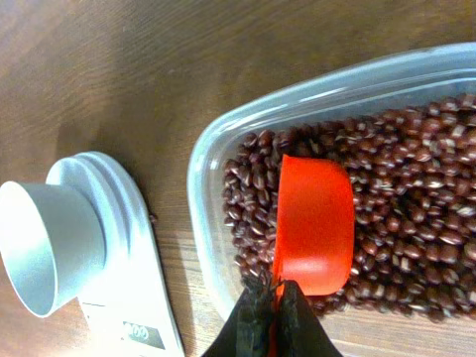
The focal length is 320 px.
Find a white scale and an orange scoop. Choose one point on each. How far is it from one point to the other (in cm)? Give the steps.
White scale: at (124, 301), depth ≈ 31.8 cm
Orange scoop: at (315, 208), depth ≈ 11.2 cm
Gap across the image ≈ 20.1 cm
Depth gap = 31.8 - 11.2 = 20.6 cm
Distance = √(gap across the image² + depth gap²) = √(20.1² + 20.6²) = 28.8 cm
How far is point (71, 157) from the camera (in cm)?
30.7
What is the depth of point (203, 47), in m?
0.246
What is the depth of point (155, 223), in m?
0.309
